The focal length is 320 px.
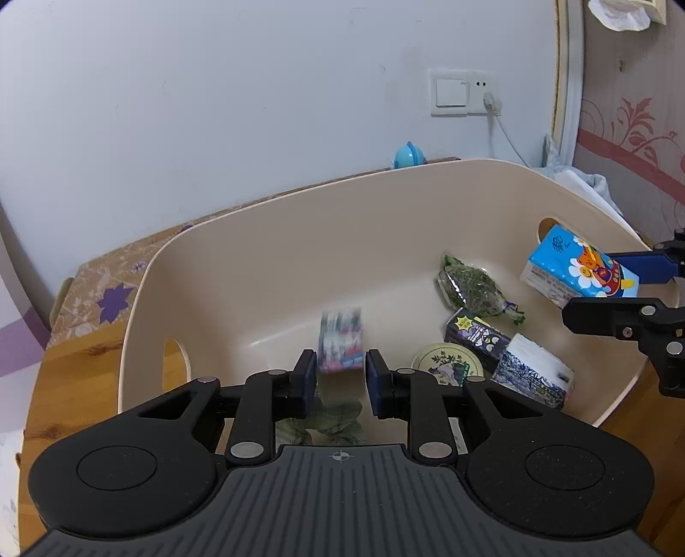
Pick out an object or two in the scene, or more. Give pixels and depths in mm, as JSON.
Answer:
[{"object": "bin", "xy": [265, 265], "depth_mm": 235}, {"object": "Hello Kitty box", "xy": [341, 339], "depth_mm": 140}, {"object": "herb packet", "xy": [471, 289], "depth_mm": 256}, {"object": "green toy", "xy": [329, 422], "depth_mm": 167}]

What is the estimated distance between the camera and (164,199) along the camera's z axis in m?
0.44

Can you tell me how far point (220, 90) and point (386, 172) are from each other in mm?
317

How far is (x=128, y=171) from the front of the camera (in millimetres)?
387

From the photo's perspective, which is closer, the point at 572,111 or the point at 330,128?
the point at 330,128

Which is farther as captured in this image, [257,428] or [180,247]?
[180,247]

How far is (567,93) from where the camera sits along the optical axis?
0.53m

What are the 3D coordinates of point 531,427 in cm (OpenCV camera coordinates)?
(4.6, 3.6, 6.1)

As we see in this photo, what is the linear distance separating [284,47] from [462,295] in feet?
1.34

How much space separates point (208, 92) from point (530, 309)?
0.48m

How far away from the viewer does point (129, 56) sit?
28.6 centimetres

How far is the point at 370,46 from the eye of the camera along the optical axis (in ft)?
1.32

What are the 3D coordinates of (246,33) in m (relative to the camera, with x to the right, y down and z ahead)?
(-0.133, -0.347, 0.334)

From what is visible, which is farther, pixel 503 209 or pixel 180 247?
pixel 503 209

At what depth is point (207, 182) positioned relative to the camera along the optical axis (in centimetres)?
45.1

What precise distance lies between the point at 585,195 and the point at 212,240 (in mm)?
345

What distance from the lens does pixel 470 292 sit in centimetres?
25.5

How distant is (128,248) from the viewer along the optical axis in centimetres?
44.0
